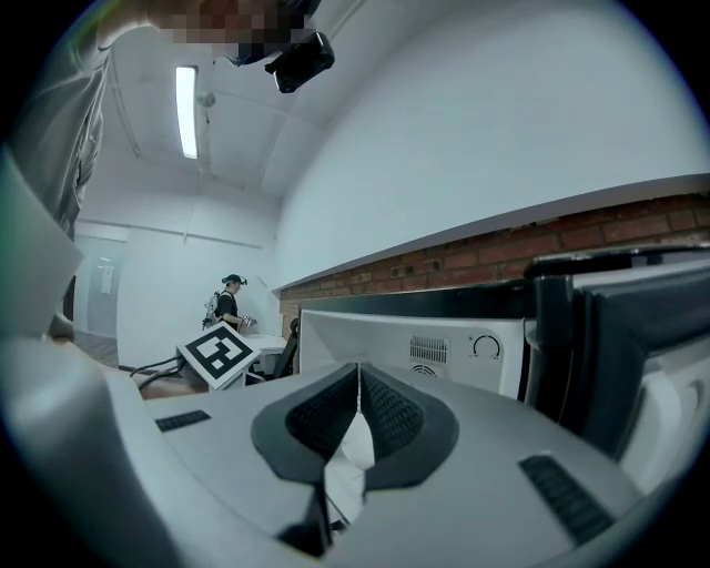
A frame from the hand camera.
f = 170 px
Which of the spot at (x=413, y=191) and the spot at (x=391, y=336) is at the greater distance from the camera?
spot at (x=413, y=191)
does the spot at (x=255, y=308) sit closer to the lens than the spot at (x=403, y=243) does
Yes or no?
no
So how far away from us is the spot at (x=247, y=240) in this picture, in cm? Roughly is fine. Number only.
248
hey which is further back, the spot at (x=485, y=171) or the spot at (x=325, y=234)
spot at (x=325, y=234)
